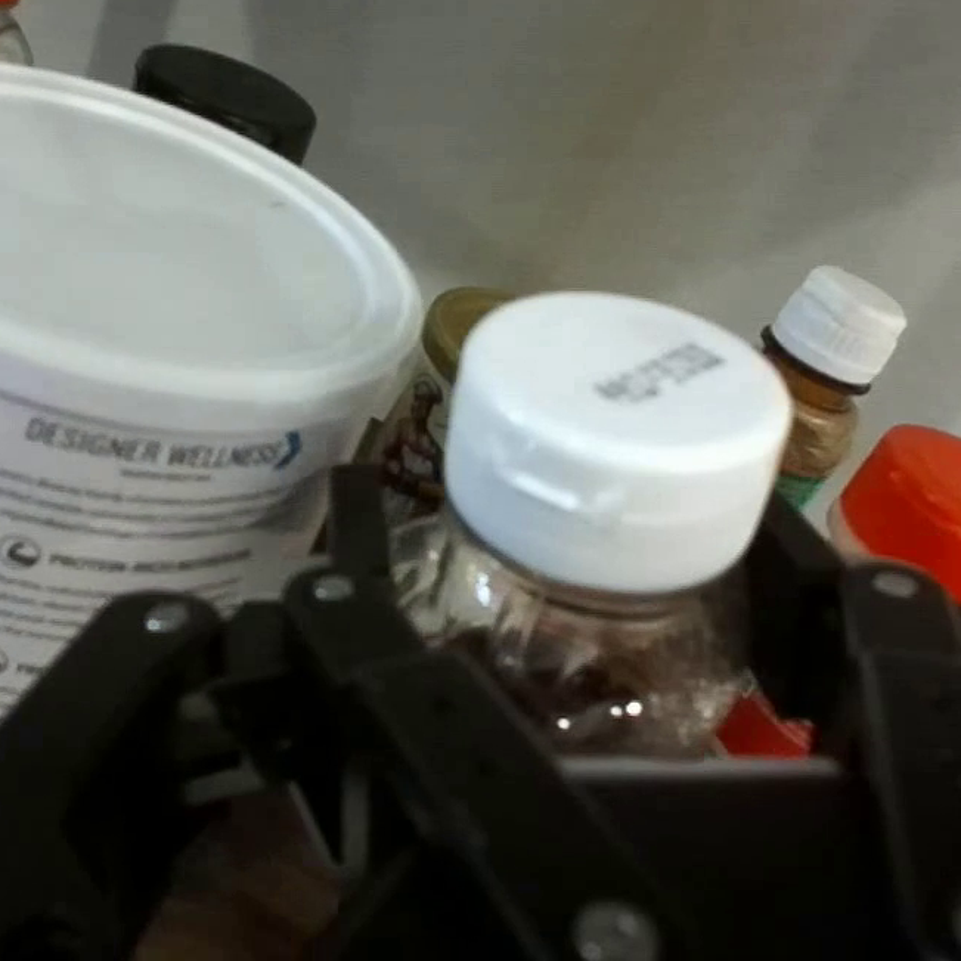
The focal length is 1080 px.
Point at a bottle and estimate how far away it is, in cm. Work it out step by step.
Position in the image: (569, 579)
Edge pixels: (449, 500), (744, 549)
Size in the image = √((744 - 449)² + (549 - 500)²) = 299 px
Actual size ≈ 3.8 cm
Distance from the camera = focal length · actual size / size in the image = 1080 · 3.8 / 299 = 13.7 cm
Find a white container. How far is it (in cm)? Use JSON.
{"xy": [90, 316], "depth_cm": 14.5}
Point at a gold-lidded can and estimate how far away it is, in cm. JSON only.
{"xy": [412, 434], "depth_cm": 28.0}
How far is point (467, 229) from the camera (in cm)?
50.6
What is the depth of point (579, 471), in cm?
12.8
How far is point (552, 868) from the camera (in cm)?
7.5
